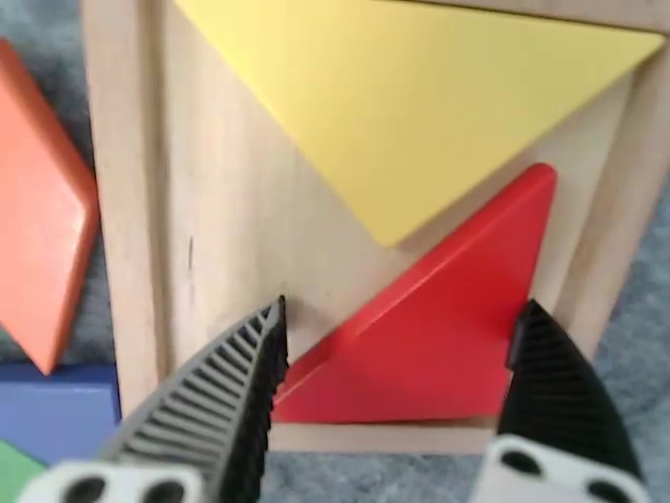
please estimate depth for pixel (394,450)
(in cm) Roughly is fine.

14

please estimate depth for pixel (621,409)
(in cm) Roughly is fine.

14

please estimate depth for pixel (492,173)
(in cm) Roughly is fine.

11

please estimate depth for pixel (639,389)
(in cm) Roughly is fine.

14

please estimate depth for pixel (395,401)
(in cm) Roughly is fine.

13

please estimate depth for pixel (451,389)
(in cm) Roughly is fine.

13

